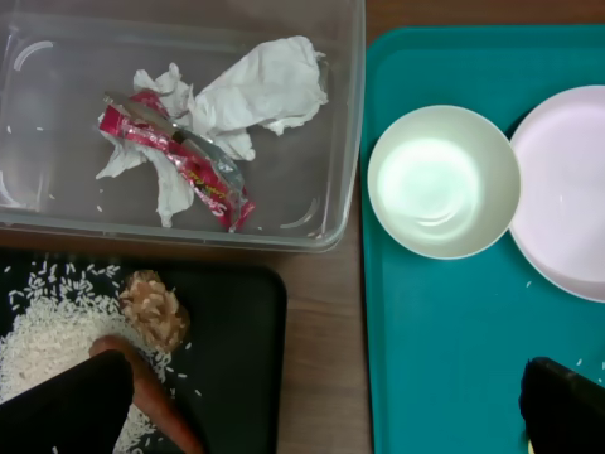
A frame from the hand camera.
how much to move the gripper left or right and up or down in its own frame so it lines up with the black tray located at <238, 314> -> To line the gripper up with the black tray located at <238, 314> in its own frame, it should move 7.5 cm to the left and 14.4 cm down.
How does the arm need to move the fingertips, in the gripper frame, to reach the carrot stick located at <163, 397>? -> Move the gripper 13.0 cm to the left, 18.9 cm down and 15.8 cm forward.
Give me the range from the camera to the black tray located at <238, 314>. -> I'd estimate 34.3 cm.
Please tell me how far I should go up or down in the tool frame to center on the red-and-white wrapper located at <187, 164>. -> In the gripper frame, the vertical correction needed to align with the red-and-white wrapper located at <187, 164> is 2.6 cm down.
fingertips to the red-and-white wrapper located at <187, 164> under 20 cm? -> No.
